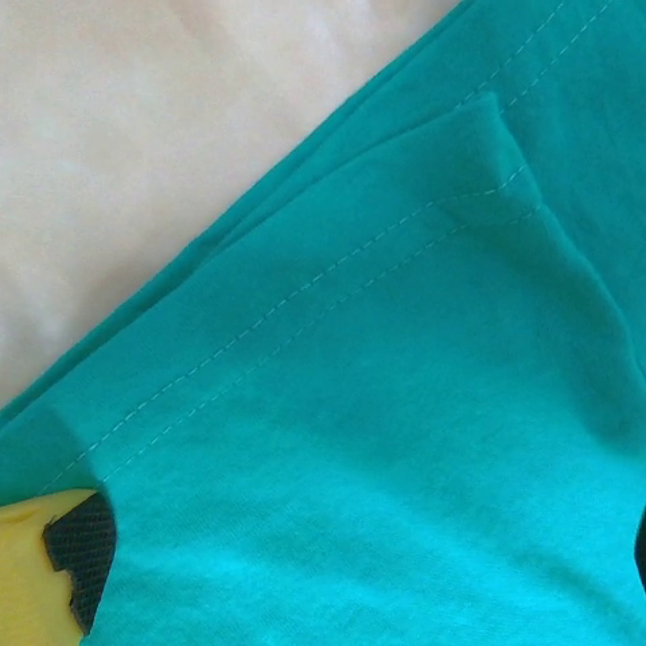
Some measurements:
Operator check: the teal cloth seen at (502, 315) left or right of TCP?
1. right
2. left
1. right
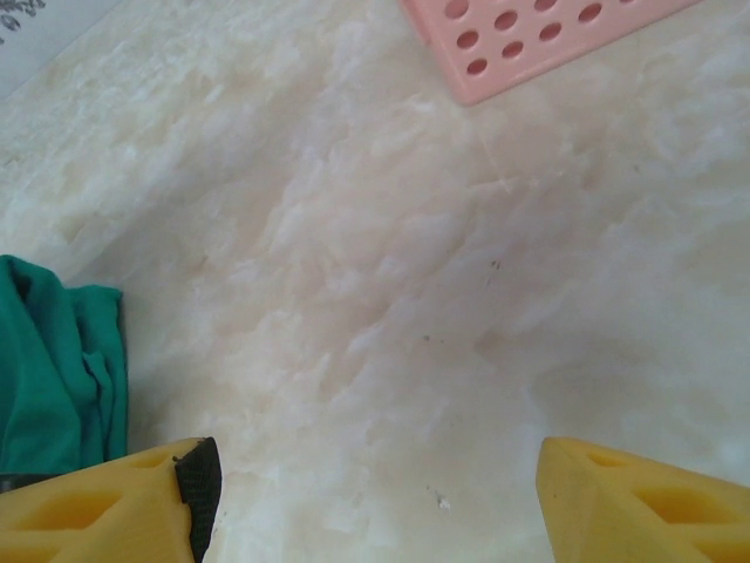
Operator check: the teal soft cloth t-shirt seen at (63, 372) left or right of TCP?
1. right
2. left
2. left
